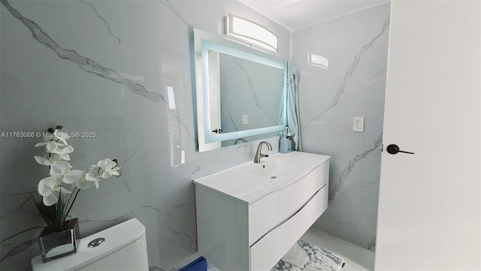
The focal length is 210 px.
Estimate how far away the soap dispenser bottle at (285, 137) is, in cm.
210.5
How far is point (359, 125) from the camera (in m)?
1.829
